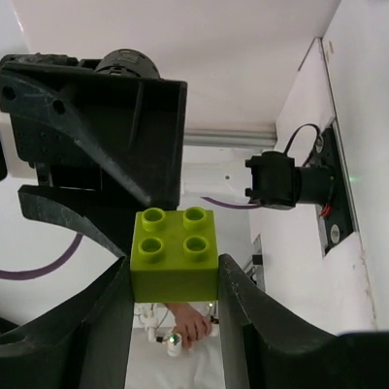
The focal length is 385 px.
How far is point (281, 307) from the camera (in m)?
0.09
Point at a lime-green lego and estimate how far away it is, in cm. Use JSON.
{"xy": [175, 253], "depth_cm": 14.4}
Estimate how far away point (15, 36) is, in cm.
74.6
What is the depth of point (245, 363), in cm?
7.5
